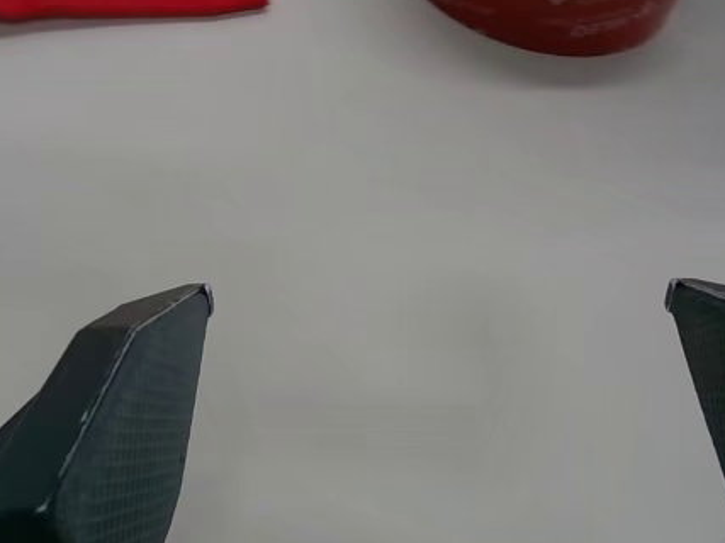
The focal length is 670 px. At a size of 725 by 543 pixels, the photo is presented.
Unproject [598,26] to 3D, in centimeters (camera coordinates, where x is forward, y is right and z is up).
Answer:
(19.8, 7.2, 7.4)

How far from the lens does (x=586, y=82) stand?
0.648ft

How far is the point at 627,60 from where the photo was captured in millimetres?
205

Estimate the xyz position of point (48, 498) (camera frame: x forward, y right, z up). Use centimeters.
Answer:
(5.6, -2.6, -1.9)

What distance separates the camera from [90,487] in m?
0.061

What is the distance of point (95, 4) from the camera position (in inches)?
7.28

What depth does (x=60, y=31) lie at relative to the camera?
0.590 feet

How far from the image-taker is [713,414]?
9.0 cm

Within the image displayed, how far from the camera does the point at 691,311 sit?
94 mm

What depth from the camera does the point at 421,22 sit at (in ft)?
0.664

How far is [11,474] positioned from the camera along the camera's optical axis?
0.191 feet

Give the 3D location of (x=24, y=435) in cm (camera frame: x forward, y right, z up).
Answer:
(6.2, -3.1, -1.5)
